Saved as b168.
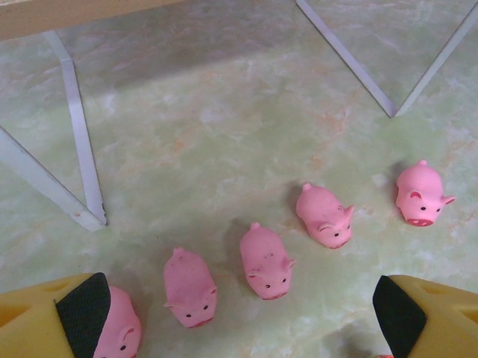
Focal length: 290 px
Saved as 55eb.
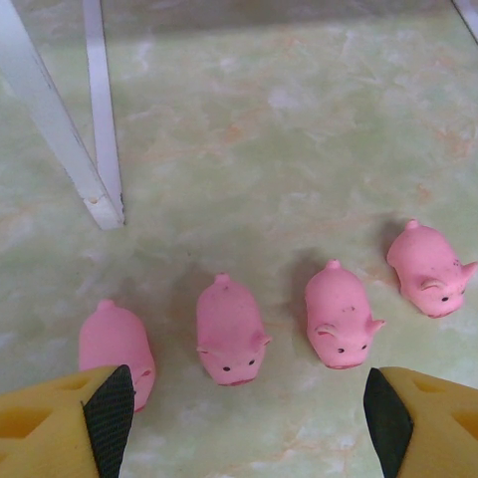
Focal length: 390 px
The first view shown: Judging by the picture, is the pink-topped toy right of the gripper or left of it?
Right
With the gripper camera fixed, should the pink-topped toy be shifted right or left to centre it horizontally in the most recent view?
Left
